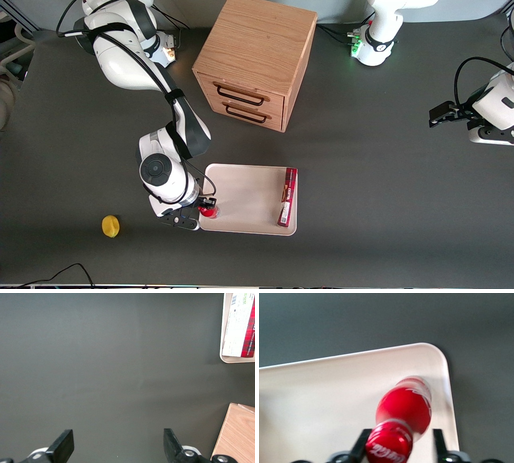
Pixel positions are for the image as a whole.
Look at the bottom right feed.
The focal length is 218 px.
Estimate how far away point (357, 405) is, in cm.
31.3
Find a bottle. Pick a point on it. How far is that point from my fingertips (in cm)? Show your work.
Where the fingertips would meet: at (399, 440), depth: about 15.5 cm
Bottle: at (402, 410), depth: about 16.5 cm
Forward = object depth - fingertip depth = 16.5 - 15.5 = 1.0 cm
Right of the fingertips: about 0.2 cm
Down from the fingertips: about -1.9 cm
Distance = sqrt(forward^2 + right^2 + down^2) = sqrt(1.0^2 + 0.2^2 + (-1.9)^2) = 2.2 cm
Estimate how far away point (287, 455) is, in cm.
32.2
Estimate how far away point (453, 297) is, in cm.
30.2
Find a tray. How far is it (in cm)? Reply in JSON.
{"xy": [315, 399], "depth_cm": 31.8}
